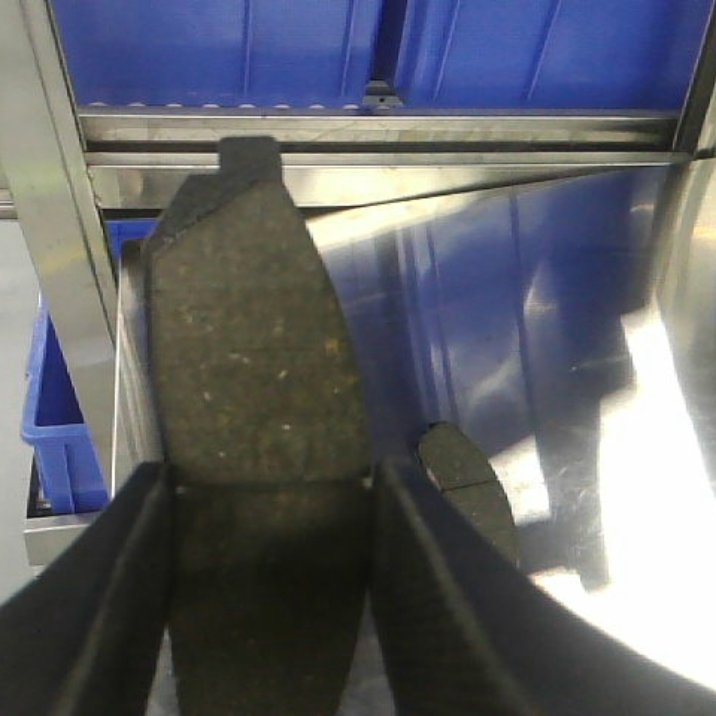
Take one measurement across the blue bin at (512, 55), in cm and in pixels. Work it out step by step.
Physical size: about 27.6 cm
Endpoints: (399, 55), (698, 55)
Size in pixels = 698 - 399 = 299 px
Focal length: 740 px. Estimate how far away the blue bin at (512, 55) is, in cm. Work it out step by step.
Depth = focal length * physical size / size in pixels = 740 * 27.6 / 299 = 68.3 cm
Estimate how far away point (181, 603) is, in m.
0.135
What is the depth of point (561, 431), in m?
0.442
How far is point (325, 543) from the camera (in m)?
0.111
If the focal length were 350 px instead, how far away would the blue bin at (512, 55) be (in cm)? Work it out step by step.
Depth = focal length * physical size / size in pixels = 350 * 27.6 / 299 = 32.3 cm
